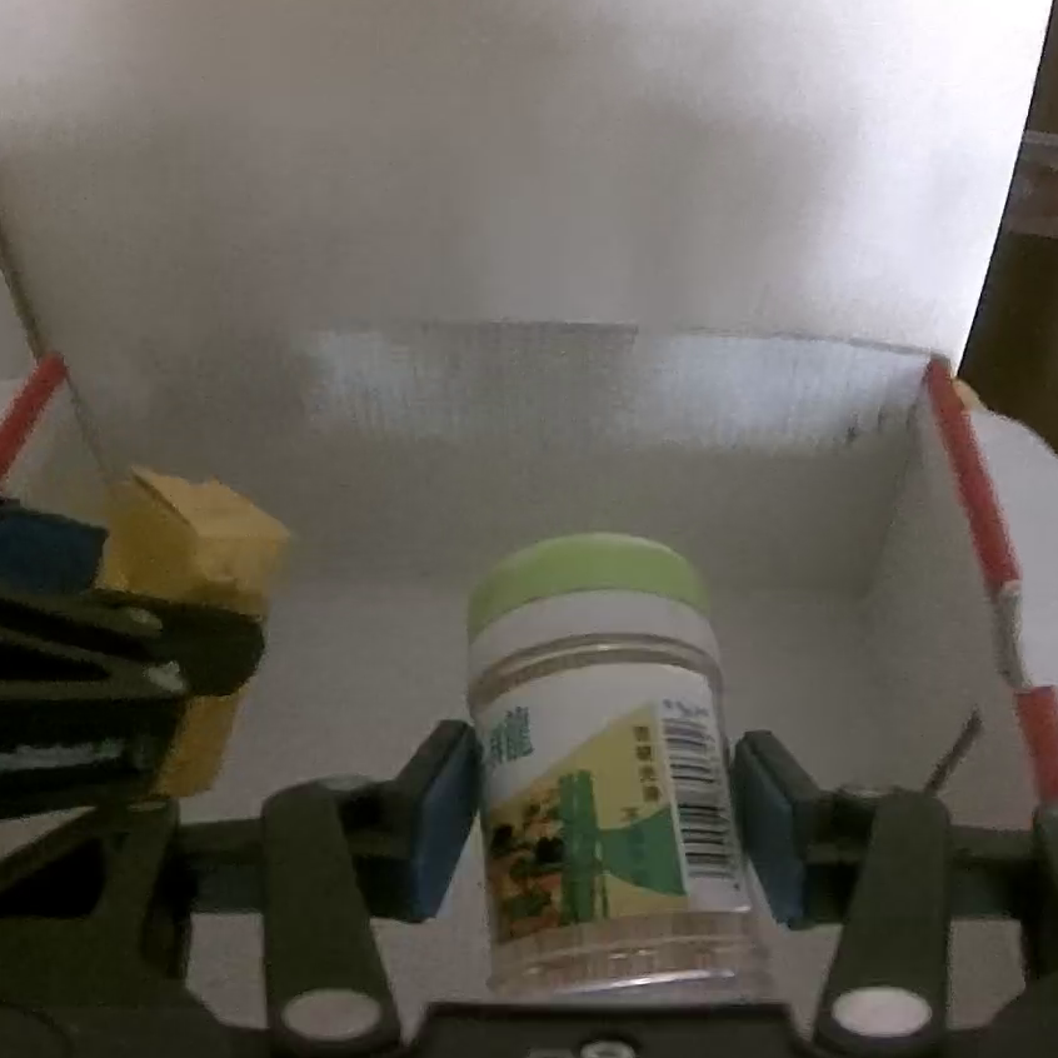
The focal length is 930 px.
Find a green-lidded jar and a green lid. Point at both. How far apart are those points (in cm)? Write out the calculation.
Green-lidded jar: pixel (613, 847), depth ~ 12.3 cm
Green lid: pixel (564, 564), depth ~ 15.2 cm
Difference across the image ~ 3.9 cm
Depth difference = 15.2 - 12.3 = 2.9 cm
Total distance = sqrt(difference across the image**2 + depth difference**2) = sqrt(3.9**2 + 2.9**2) = 4.9 cm
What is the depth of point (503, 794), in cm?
13.4
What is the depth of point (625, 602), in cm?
14.7
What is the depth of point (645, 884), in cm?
12.0
